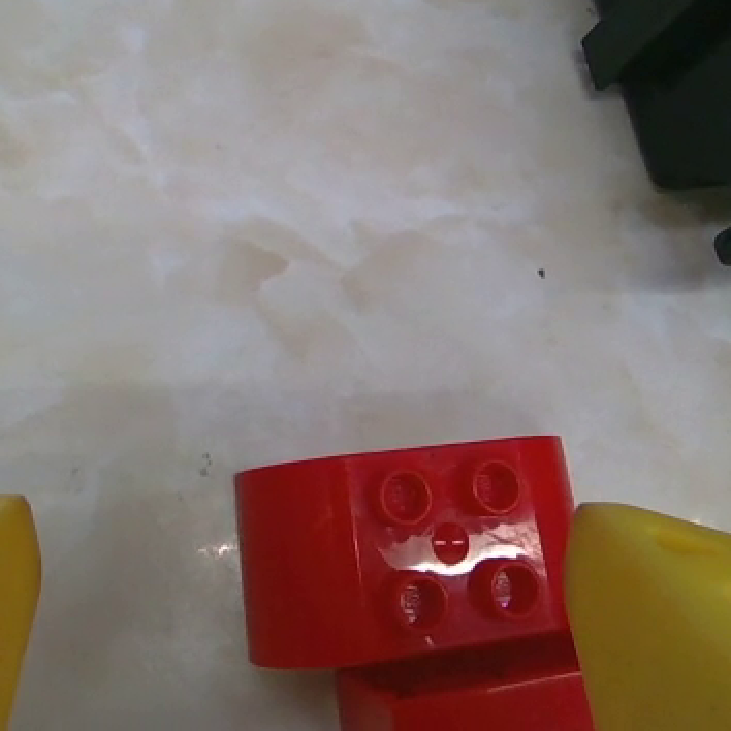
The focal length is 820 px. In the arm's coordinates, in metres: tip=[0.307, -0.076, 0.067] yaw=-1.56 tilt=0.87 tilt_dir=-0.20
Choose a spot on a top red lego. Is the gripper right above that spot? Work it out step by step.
Top red lego: pixel (401, 546)
Where the gripper would land: (228, 553)
Gap right in the picture ≈ 0.025 m
Gap up in the picture ≈ 0.001 m
Picture right, in the arm's axes = (cos(yaw), sin(yaw)) = (cos(-1.56), sin(-1.56)) = (0.011, -1.000)
Picture up, in the arm's axes = (-sin(yaw), cos(yaw)) = (1.000, 0.011)
Move = gap right × picture right + gap up × picture up = 0.025 × (0.011, -1.000) + 0.001 × (1.000, 0.011) = (0.001, -0.025) m
Goal = tip + move = (0.307, -0.076) + (0.001, -0.025) = (0.308, -0.101) m
Length of the move = √(0.001² + (-0.025)²) = 0.025 m
Lined up (within 0.02 m)? 0.025 ≥ 0.02, so no
